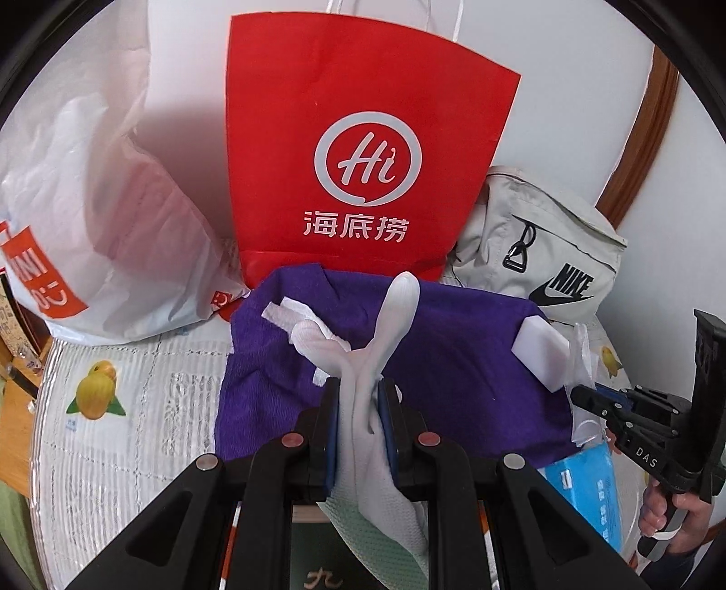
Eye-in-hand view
**Question:** Checking: how far is the purple towel at (453,363) from my camera right now? No need to be exact. Tell me briefly.
**Answer:** Close to 11 in.

**Question:** Compute the depth of the white glove at (394,312) in camera coordinates. No need to be exact. Tell me briefly.
**Answer:** 5 in.

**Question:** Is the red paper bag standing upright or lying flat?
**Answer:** The red paper bag is standing upright.

**Question:** Work out how far the sponge at (539,354) is from the camera's viewpoint. No need to be exact. Tell me briefly.
**Answer:** Roughly 11 in.

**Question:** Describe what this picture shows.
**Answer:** A camera view over black gripper fingers shows a table with a cloth, a white block, several bags and some white fabric, while a hand holds another black device at the right.

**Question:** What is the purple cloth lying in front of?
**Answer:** The purple cloth is lying in front of the red paper bag.

**Question:** Compute the depth of the red paper bag at (358,150) in camera coordinates. No need to be exact. Tell me briefly.
**Answer:** Approximately 7 in.

